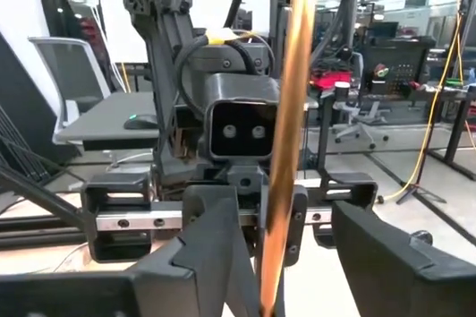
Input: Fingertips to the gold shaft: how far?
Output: roughly 6.3 cm
